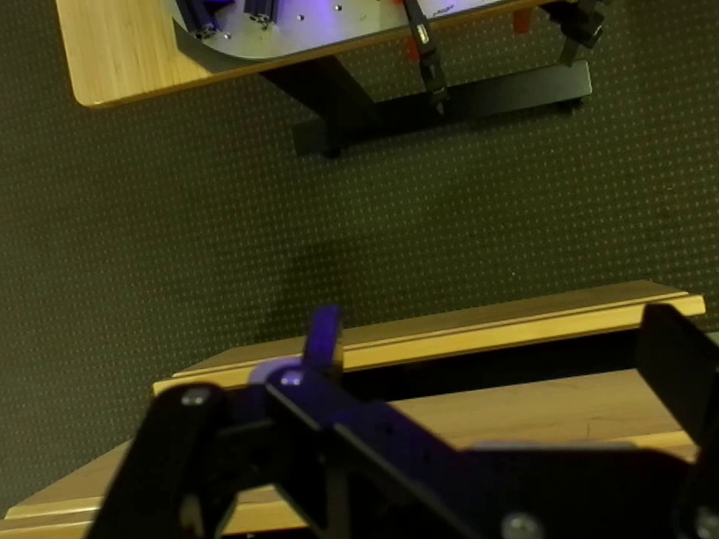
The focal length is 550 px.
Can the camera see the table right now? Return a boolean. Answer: True
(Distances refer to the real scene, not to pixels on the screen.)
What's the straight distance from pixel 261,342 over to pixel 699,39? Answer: Roughly 4.1 feet.
